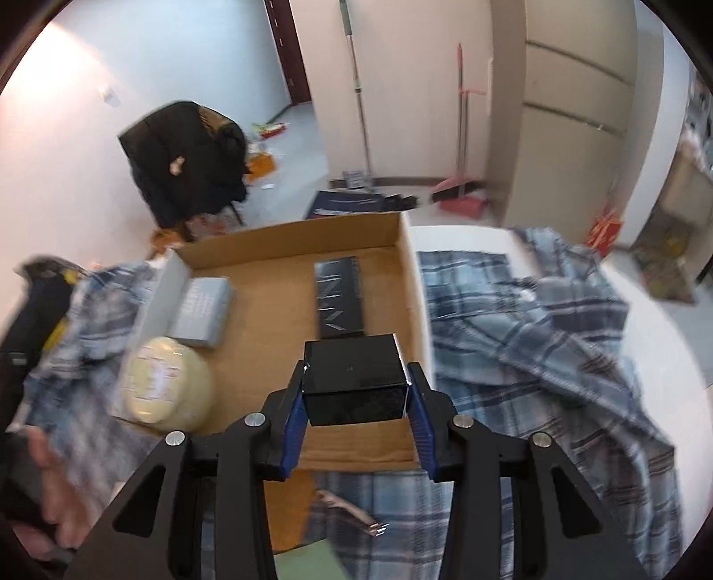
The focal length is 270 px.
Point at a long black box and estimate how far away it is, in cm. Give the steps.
Location: (339, 297)
Edges: (316, 300), (361, 296)
Size in pixels = sqrt((361 - 316)^2 + (300 - 296)^2) = 45 px
Actual size ≈ 3.4 cm
Distance from the camera = focal length * actual size / size in pixels = 270 * 3.4 / 45 = 20.4 cm
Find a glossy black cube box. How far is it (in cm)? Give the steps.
Location: (354, 379)
Edges: (302, 385), (407, 376)
Size in pixels = sqrt((407 - 302)^2 + (385 - 376)^2) = 105 px
Actual size ≈ 4.0 cm
Distance from the camera = focal length * actual size / size in pixels = 270 * 4.0 / 105 = 10.3 cm
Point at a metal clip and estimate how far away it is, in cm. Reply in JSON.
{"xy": [357, 511], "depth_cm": 13.1}
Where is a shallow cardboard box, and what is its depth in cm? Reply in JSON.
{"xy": [250, 353], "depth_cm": 20.6}
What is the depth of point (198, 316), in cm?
20.9
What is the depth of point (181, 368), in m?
0.15
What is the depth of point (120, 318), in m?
0.24
